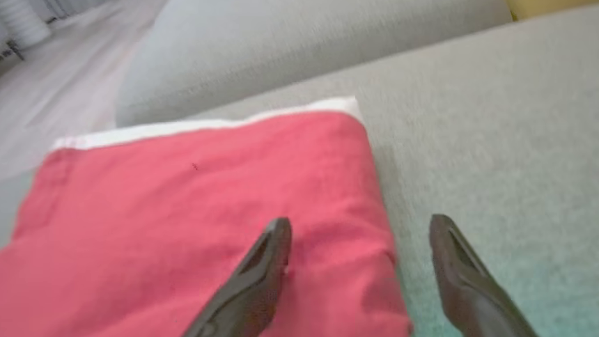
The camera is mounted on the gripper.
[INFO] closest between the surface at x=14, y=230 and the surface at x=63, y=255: surface at x=63, y=255
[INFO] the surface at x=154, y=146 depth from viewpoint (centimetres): 17.3
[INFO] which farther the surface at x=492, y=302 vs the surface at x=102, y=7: surface at x=102, y=7
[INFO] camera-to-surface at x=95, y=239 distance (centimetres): 13.8
